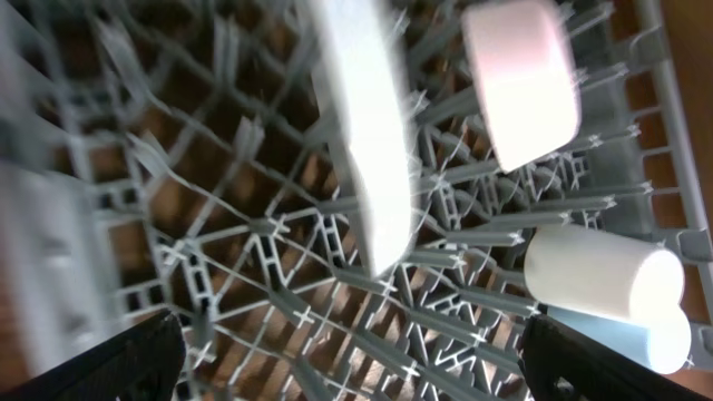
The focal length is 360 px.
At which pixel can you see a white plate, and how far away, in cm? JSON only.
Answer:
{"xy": [368, 145], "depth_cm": 13.7}

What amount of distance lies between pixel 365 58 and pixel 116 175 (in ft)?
0.676

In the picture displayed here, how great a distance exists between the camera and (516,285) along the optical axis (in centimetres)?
33.1

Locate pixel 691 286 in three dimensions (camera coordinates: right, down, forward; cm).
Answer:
(33.4, 8.6, 35.4)

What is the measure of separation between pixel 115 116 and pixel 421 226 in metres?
0.256

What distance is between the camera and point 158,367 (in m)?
0.083

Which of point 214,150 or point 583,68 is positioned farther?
point 583,68

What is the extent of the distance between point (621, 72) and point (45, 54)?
1.583 ft

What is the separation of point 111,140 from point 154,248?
80mm

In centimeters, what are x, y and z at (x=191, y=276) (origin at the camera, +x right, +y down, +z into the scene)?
(-11.7, 5.5, 26.0)

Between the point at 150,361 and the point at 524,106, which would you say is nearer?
the point at 150,361

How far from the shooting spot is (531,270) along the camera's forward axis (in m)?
0.306

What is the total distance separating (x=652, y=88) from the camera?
1.120 ft

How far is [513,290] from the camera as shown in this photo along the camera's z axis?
0.333 m

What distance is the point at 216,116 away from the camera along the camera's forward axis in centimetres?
27.8

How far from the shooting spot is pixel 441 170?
33.8 cm

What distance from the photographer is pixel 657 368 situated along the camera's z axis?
0.282m
